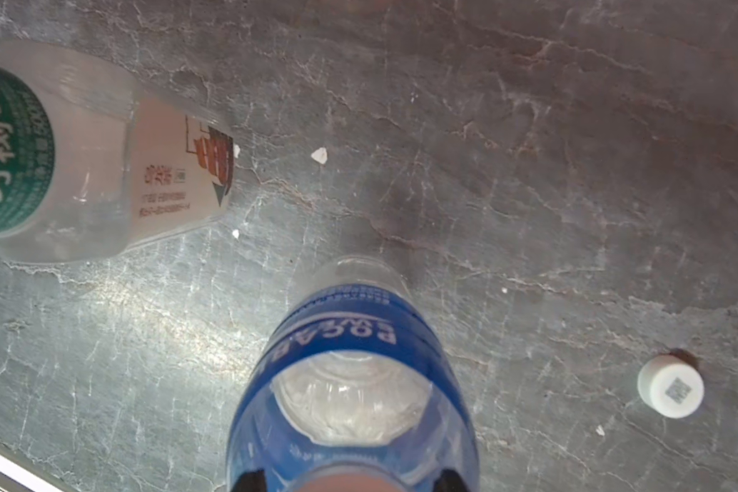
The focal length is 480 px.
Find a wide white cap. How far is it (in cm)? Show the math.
Position in the image: (666, 381)
Opposite edges: (654, 409), (687, 362)
Apparent span = √((687 - 654)² + (409 - 362)²) = 57 px
True span ≈ 3.0 cm
Depth = focal length · true span / apparent span = 480 · 3.0 / 57 = 25.3 cm
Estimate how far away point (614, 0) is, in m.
0.260
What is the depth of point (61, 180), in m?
0.124
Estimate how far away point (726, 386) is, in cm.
27.5
